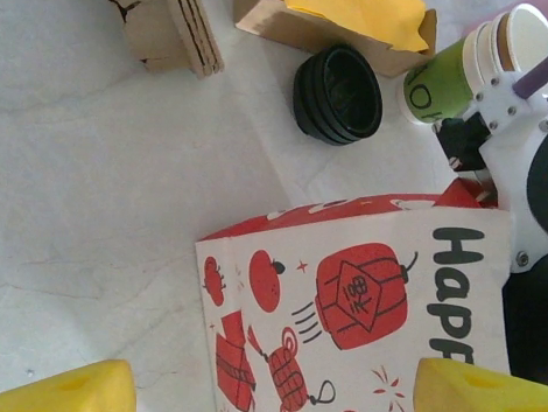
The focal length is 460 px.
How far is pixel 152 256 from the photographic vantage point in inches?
13.86

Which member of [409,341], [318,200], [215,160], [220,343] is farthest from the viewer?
[318,200]

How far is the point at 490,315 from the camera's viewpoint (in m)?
0.154

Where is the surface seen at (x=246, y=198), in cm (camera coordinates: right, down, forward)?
(-2.4, -0.6, 40.3)

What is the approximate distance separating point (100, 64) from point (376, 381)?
0.296 meters

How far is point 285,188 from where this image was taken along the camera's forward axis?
0.426 meters

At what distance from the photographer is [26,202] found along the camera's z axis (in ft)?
1.015

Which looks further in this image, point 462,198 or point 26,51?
point 26,51

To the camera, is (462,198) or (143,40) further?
(143,40)

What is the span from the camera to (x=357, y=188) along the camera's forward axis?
0.475m

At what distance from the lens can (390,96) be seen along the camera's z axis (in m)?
0.516

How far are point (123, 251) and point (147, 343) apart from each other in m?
0.072

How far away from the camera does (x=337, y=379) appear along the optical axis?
21.4 cm

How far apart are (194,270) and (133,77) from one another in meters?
0.160

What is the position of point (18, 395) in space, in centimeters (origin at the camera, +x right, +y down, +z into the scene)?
(-4.2, 3.1, 7.3)

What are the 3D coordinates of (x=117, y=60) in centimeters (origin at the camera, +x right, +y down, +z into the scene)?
(-12.2, -11.4, 35.5)

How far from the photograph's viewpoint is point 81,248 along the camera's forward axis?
1.065 feet

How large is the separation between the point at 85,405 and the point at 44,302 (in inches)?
10.67

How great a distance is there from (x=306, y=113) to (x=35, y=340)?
27.9 centimetres

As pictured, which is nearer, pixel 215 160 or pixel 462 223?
pixel 462 223

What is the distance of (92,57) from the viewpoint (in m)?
0.345

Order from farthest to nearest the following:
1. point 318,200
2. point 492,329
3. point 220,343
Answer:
point 318,200, point 220,343, point 492,329

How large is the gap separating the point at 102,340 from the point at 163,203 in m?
0.111
